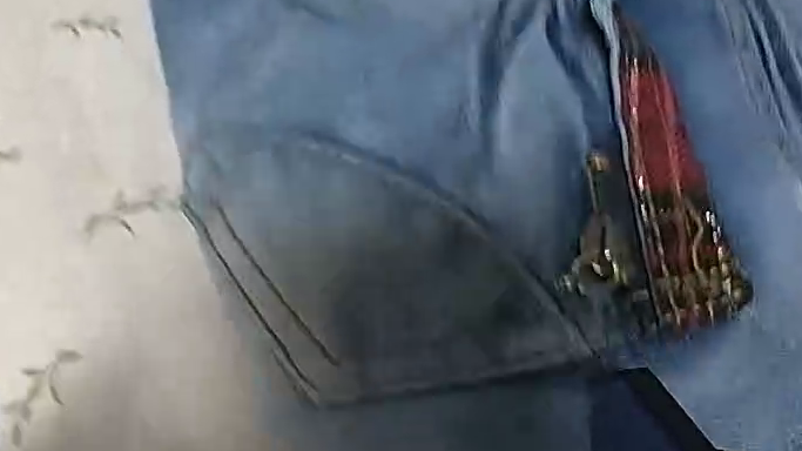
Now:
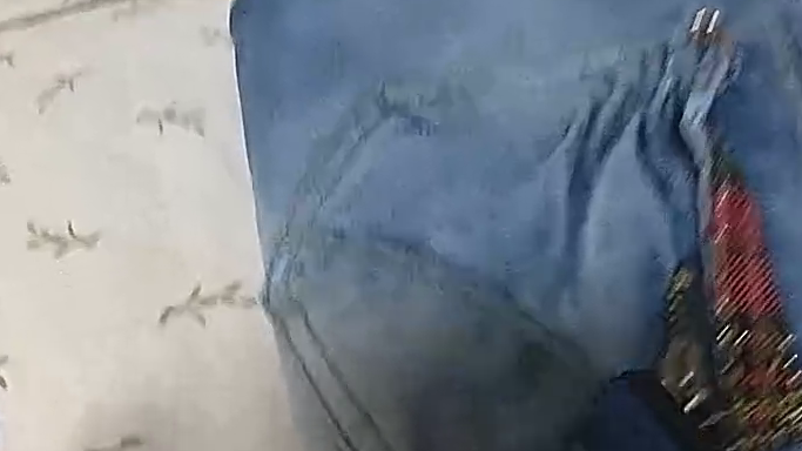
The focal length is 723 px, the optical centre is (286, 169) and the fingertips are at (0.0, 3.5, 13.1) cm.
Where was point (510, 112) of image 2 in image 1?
[421, 3]
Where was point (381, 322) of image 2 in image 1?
[302, 217]
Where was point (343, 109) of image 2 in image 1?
[255, 9]
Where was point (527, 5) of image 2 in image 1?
out of view
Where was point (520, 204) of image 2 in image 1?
[434, 91]
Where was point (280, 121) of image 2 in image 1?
[192, 24]
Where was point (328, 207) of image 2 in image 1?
[243, 106]
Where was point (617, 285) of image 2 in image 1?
[534, 166]
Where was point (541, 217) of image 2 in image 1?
[456, 103]
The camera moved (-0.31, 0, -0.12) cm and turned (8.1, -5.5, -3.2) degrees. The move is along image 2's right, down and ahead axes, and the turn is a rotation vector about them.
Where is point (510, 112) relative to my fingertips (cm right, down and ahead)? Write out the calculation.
In image 1: (421, 3)
Lens distortion: small
Without the rotation = (421, 3) rotated by (-8.1, 5.5, 3.2) degrees = (497, 115)
Disparity in x = 497 - 510 = -13 px
Pixels from centre = 497 - 286 = 211 px
Depth = (focal length · move right - pixels from centre · move ahead) / disparity = (723 · (-0.31) - 211 · (-0.12)) / (-13) = (-224.13 - (-25.32)) / (-13) = -198.81 / (-13) = 15.3 cm
Right of the camera ≈ 4.9 cm
Down from the camera ≈ -1.3 cm
From the fingertips = (right, down, depth) - fingertips = (4.9, -1.3, 15.3) - (0.0, 3.5, 13.1) = (4.9, -4.8, 2.2) cm
Would closing now pinch that exact spot? no
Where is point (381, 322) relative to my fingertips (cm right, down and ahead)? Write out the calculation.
In image 1: (302, 217)
Lens distortion: too large to triangulate
Depth ≈ 14.0 cm
Right of the camera = (x - centre x) · depth / focal length = (381 - 286) · 14.0 / 723 = 1.8 cm
Down from the camera = (y - centre y) · depth / focal length = (322 - 169) · 14.0 / 723 = 3.0 cm
From the fingertips = (right, down, depth) - fingertips = (1.8, 3.0, 14.0) - (0.0, 3.5, 13.1) = (1.8, -0.5, 0.9) cm
Would closing now pinch that exact spot? maybe
